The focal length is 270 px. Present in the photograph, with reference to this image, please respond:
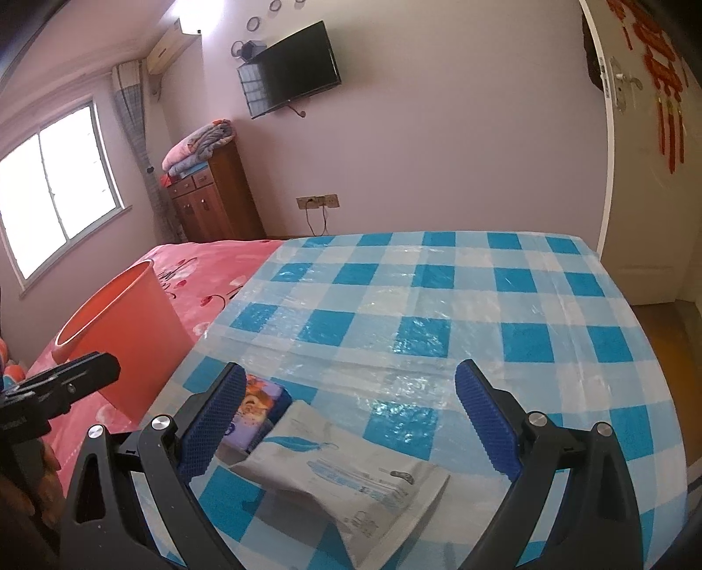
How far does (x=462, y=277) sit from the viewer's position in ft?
1.105

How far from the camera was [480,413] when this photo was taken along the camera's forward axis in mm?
83

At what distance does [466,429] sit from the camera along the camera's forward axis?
18.0 centimetres

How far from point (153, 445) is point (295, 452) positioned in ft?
0.415

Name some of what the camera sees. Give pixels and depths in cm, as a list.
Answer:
- tissue pack (259, 407): 20.5 cm
- white pack (346, 478): 14.4 cm

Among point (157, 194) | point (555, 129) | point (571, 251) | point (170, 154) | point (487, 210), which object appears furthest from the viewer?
point (157, 194)

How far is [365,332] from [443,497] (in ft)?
0.621

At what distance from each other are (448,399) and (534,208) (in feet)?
4.340

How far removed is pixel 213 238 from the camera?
2.097 m

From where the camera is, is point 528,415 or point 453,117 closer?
point 528,415

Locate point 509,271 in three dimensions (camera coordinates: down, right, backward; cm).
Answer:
(-2.6, 21.5, -32.6)

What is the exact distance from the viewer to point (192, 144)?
1.419m

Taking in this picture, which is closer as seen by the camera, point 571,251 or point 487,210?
point 571,251

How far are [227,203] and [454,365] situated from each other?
203.3cm

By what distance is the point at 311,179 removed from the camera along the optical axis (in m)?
1.662

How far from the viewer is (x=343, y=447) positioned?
0.586 ft

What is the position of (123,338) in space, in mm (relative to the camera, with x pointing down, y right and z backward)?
(56, -267, -226)

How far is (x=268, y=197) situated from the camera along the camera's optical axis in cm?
193.1
